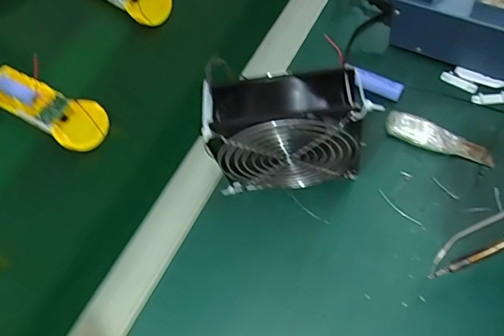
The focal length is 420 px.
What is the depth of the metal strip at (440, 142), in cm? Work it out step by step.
Opposite edges: (386, 119), (493, 163)
True size ≈ 11.4 cm
Size in the image = √((493 − 386)² + (163 − 119)²) = 116 px
Depth = focal length × true size ÷ size in the image = 420 × 11.4 ÷ 116 = 41.3 cm
